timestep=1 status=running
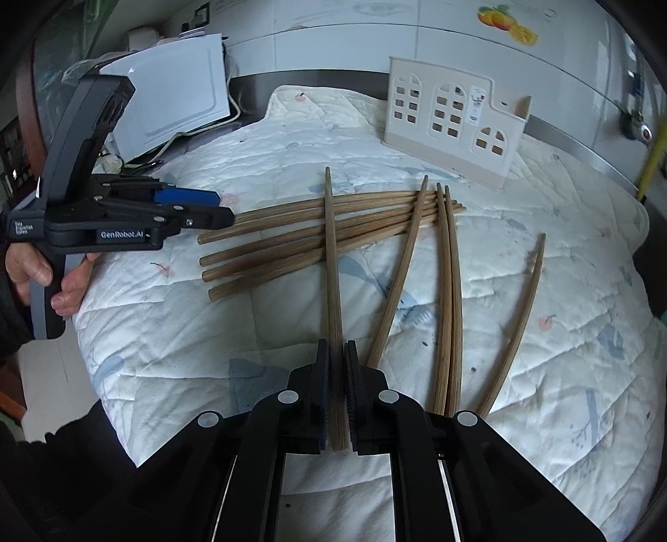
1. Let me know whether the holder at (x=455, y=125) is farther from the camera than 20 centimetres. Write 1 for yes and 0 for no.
1
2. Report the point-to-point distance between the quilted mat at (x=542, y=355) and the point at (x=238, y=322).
19.2 centimetres
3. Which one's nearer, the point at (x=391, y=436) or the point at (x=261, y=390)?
the point at (x=391, y=436)
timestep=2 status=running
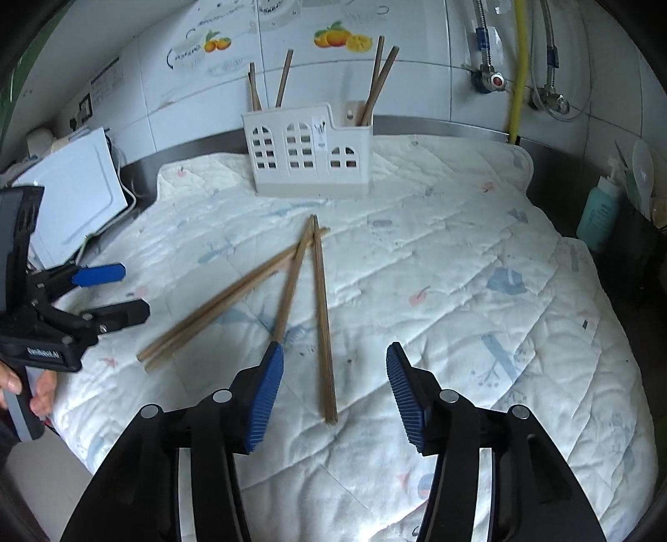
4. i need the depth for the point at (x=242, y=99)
37.9 centimetres
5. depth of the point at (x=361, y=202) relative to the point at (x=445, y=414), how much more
27.6 centimetres
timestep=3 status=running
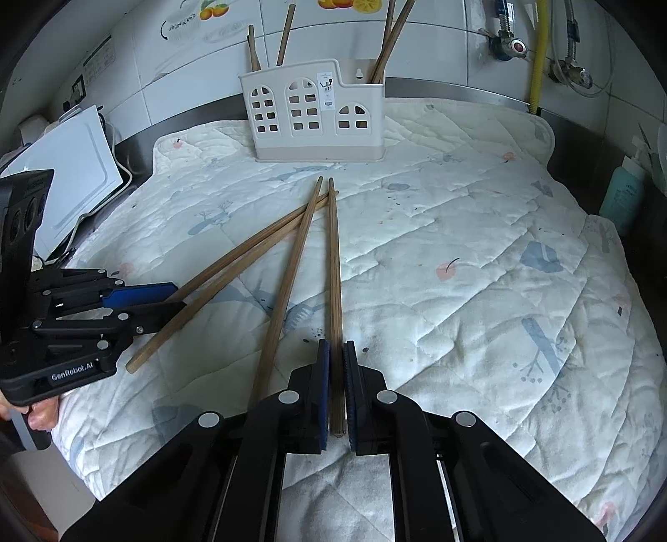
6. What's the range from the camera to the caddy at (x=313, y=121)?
28.1 centimetres
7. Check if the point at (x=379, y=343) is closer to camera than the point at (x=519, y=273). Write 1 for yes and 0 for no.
1
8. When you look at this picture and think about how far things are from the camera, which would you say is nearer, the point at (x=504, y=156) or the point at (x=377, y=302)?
the point at (x=377, y=302)
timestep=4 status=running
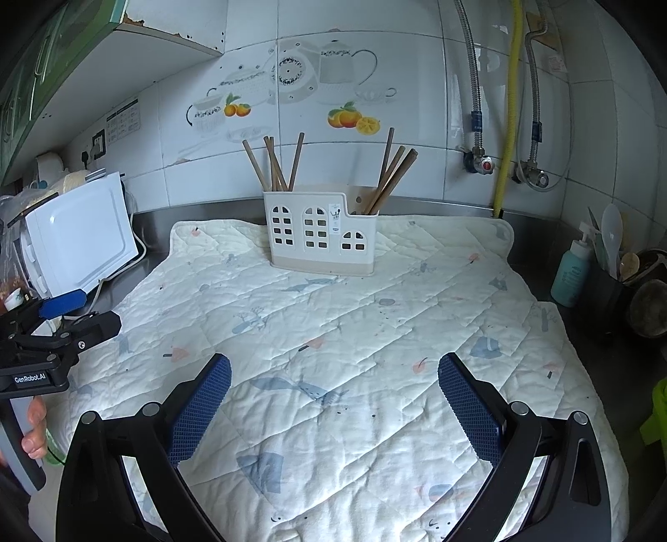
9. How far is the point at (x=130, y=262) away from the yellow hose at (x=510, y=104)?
95.1 centimetres
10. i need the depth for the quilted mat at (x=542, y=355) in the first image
12.0 centimetres
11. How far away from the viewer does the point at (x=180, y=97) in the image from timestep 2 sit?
37.2 centimetres
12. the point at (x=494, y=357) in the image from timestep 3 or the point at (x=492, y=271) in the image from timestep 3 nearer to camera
the point at (x=494, y=357) in the image from timestep 3
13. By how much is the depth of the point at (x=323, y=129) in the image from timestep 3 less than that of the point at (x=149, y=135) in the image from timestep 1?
8.6 centimetres
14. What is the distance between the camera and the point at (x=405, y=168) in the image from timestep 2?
39.4 centimetres
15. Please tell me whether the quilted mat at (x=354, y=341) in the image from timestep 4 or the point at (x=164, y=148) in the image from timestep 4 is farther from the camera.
the point at (x=164, y=148) in the image from timestep 4
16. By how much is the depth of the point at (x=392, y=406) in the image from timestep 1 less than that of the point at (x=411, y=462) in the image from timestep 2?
3.7 centimetres
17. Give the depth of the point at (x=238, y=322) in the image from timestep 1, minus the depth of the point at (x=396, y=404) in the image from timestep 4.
-8.2 centimetres
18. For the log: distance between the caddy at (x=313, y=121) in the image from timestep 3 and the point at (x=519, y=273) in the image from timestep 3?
28.7 centimetres
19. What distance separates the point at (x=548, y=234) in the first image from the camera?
21.0 centimetres
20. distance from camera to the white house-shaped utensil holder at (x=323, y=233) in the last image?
41.3 centimetres
